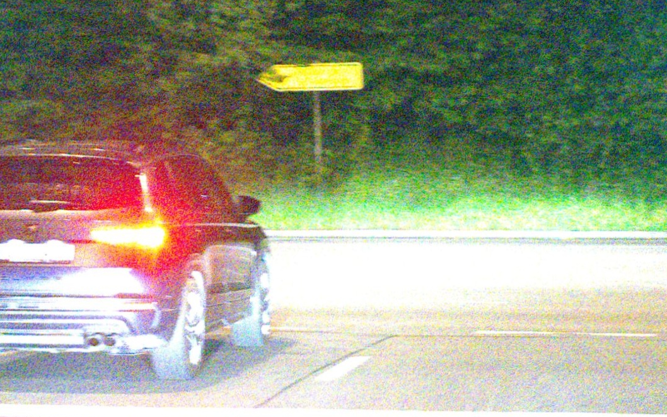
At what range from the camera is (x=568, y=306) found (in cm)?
2160

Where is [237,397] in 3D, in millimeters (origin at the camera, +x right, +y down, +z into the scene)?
(-593, 1165, 13389)

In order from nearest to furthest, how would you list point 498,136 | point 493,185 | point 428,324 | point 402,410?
point 402,410, point 428,324, point 493,185, point 498,136

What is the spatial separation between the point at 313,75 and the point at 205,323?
27.4 metres

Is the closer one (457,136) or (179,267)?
(179,267)

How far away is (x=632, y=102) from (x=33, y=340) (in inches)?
1133

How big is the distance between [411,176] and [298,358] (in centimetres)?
2590

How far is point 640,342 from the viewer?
17.5m

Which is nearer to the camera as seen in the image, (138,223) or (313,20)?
(138,223)

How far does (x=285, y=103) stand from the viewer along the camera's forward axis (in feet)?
142

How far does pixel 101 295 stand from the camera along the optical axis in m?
13.3

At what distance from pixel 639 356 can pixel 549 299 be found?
646cm

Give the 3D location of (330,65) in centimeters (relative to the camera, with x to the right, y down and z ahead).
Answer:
(-7, -270, 4118)

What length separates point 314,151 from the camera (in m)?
42.9

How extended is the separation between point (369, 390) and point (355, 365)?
174cm

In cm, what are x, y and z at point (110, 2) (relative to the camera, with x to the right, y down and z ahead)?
(-460, -421, 4446)

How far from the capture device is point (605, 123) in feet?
135

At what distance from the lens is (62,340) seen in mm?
13264

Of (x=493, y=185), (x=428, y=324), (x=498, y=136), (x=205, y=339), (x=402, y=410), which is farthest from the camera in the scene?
(x=498, y=136)

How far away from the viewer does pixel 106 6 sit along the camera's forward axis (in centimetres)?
4462

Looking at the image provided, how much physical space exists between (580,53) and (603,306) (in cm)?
2025

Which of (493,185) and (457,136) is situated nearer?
(493,185)

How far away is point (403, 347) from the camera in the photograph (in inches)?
668
